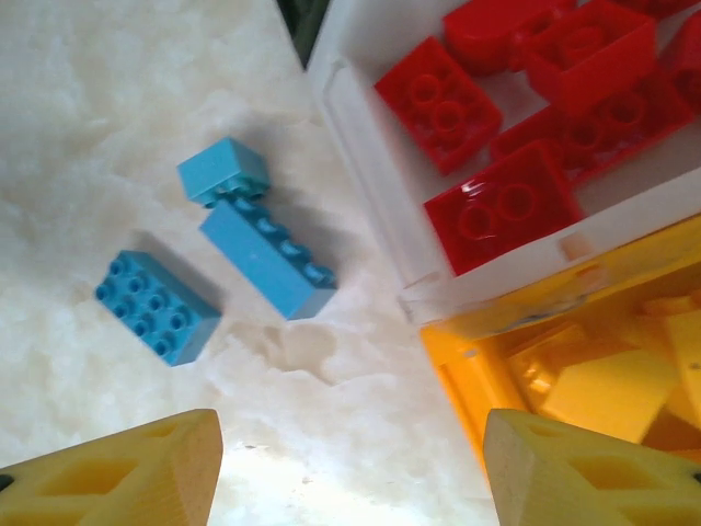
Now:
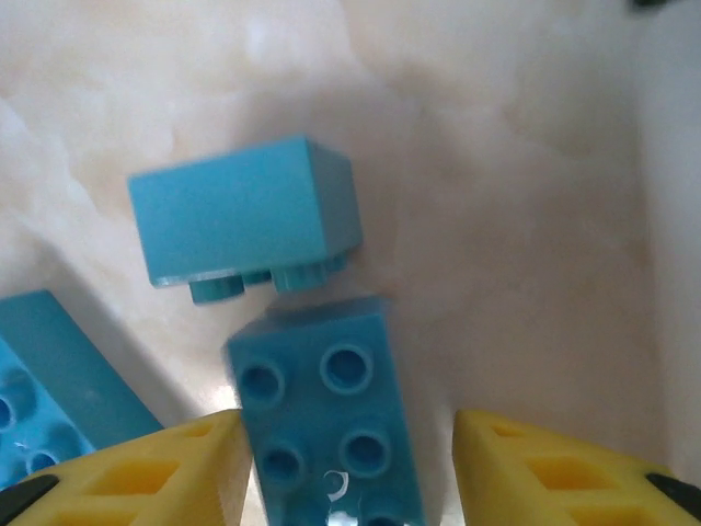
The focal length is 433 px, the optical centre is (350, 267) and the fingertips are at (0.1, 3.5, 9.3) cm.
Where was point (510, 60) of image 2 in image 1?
[307, 102]
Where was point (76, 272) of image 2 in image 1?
[158, 239]
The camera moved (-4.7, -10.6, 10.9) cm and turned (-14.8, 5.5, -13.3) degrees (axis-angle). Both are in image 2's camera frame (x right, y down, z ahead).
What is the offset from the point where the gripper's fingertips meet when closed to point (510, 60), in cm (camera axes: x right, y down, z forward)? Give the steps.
Match in image 1: (307, 102)
Lens distortion: small
With the camera's turn undone = (307, 102) rotated by (14.8, -5.5, 13.3) degrees = (315, -58)
Shift in x = 315 - 510 = -195 px
Pixels from centre = 315 - 350 = -35 px
Depth = (focal length · move right - pixels from centre · move ahead) / shift = (433 · (-4.7) - (-35) · 10.9) / (-195) = (-2035.1 - (-381.5)) / (-195) = -1653.6 / (-195) = 8.5 cm
Right of the camera = (x - centre x) · depth / focal length = (510 - 350) · 8.5 / 433 = 3.1 cm
Down from the camera = (y - centre y) · depth / focal length = (60 - 267) · 8.5 / 433 = -4.1 cm
From the fingertips = (right, down, depth) - fingertips = (3.1, -4.1, 8.5) - (0.1, 3.5, 9.3) = (3.0, -7.6, -0.8) cm
Would closing now pinch that exact spot? no
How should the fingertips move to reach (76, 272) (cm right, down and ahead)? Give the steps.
Match in image 1: (158, 239)
Lens distortion: small
With the camera's turn undone = (158, 239) rotated by (14.8, -5.5, 13.3) degrees = (118, 63)
Shift in y = 63 - 272 = -209 px
Pixels from centre = 63 - 267 = -204 px
Depth = (focal length · move down - pixels from centre · move ahead) / shift = (433 · (-10.6) - (-204) · 10.9) / (-209) = (-4589.8 - (-2223.6)) / (-209) = -2366.2 / (-209) = 11.3 cm
Right of the camera ≈ -7.3 cm
Down from the camera ≈ 0.1 cm
From the fingertips = (right, down, depth) - fingertips = (-7.3, 0.1, 11.3) - (0.1, 3.5, 9.3) = (-7.4, -3.4, 2.0) cm
Would closing now pinch that exact spot? no
